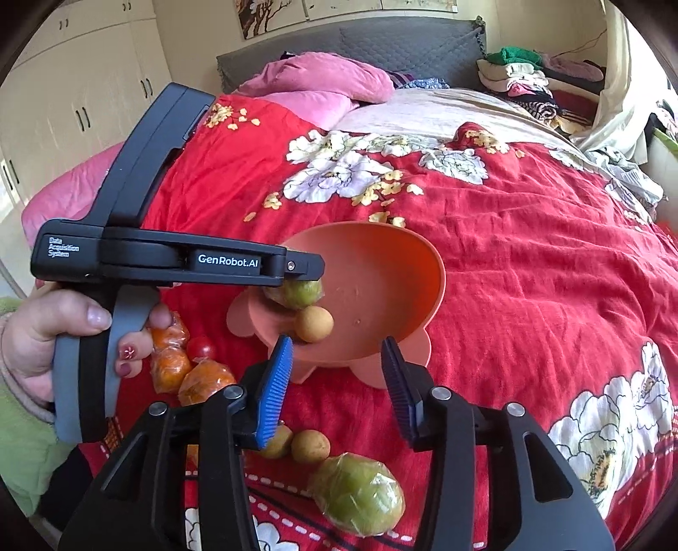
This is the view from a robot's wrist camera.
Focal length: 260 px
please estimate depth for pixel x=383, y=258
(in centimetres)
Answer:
approx. 21.1 centimeters
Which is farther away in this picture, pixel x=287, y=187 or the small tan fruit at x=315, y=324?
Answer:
pixel x=287, y=187
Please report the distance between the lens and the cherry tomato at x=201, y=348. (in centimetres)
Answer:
approx. 18.0 centimeters
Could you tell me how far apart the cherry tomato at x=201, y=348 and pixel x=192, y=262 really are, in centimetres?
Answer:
approx. 12.0 centimeters
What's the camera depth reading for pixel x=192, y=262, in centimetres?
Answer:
approx. 9.0 centimeters
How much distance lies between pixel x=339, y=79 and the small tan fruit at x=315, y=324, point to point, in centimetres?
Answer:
approx. 89.0 centimeters
